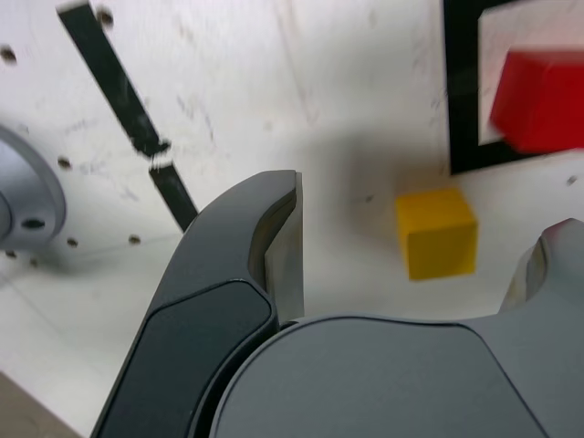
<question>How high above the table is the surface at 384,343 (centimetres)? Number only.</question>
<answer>16.8</answer>
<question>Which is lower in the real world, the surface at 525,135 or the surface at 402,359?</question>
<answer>surface at 525,135</answer>
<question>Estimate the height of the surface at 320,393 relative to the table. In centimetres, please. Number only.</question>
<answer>17.7</answer>
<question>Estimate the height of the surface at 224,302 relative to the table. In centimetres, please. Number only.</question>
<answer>15.7</answer>
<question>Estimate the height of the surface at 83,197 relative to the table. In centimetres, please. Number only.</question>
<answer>0.0</answer>
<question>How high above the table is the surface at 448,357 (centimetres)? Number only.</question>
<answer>17.1</answer>
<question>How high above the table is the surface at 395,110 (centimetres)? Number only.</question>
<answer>0.0</answer>
